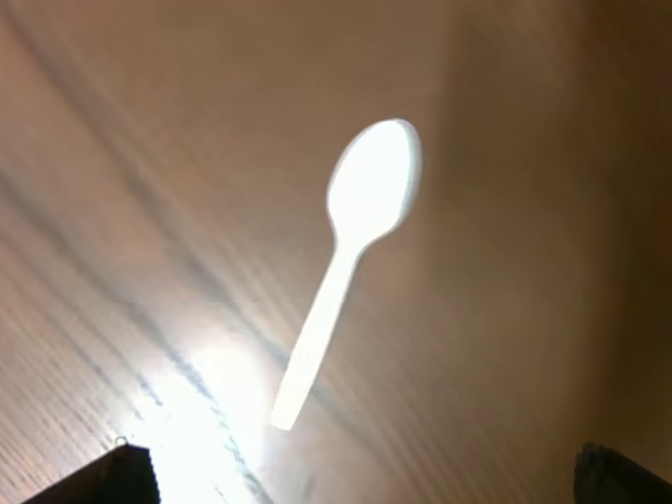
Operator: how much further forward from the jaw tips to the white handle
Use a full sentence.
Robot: For the fingertips to be even with the white handle, the arm must advance 17.0 cm.
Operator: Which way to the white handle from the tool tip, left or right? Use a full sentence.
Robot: The lateral correction needed for the white handle is to the left.
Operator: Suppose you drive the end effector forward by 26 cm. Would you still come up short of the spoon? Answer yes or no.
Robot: No
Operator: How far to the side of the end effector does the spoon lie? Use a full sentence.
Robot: Laterally, the spoon lies away from the gripper tips by 0.9 cm to the right.
